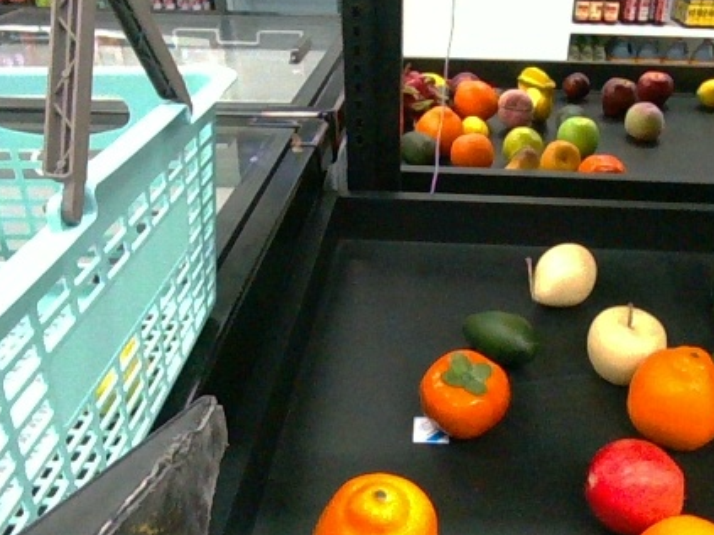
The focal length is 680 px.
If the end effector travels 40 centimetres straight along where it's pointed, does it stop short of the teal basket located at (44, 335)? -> no
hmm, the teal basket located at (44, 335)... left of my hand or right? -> left
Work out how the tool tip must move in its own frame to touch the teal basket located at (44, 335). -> left: 17.8 centimetres, down: 9.6 centimetres and forward: 16.6 centimetres
